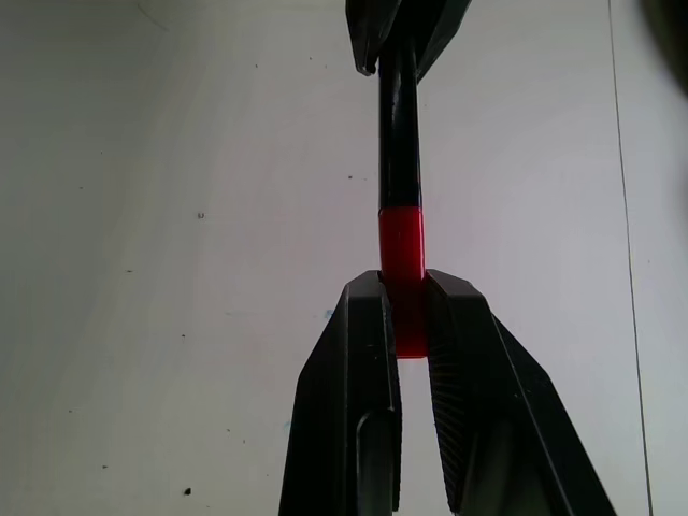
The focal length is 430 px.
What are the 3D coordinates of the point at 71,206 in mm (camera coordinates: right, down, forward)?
(-81, -15, 127)

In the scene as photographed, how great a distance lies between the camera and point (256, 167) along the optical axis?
0.16 metres

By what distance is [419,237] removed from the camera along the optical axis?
9.5cm

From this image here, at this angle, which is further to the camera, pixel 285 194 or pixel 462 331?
pixel 285 194

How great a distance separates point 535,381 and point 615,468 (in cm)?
22.1

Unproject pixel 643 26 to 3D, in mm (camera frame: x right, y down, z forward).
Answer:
(222, -168, 305)

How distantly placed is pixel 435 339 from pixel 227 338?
8.3 cm

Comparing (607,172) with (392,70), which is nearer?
(392,70)

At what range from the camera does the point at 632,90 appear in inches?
12.68

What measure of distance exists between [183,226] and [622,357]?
257mm

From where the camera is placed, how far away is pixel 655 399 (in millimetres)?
259

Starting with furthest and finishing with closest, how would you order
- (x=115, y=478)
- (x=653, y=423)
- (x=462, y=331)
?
(x=653, y=423) > (x=115, y=478) > (x=462, y=331)

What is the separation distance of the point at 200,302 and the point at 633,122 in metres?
0.34

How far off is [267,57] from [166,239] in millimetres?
86

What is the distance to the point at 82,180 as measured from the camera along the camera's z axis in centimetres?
13.0

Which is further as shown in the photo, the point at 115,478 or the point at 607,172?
the point at 607,172

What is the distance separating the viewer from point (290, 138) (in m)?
0.17

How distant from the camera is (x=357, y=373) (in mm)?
63

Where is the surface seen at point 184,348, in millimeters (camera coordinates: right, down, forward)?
(-49, 29, 134)

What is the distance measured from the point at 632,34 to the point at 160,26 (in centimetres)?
34.5

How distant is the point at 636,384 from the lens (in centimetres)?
25.3

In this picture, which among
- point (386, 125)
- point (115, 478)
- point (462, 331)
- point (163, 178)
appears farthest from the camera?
point (163, 178)

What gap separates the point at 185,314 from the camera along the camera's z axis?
5.37 inches
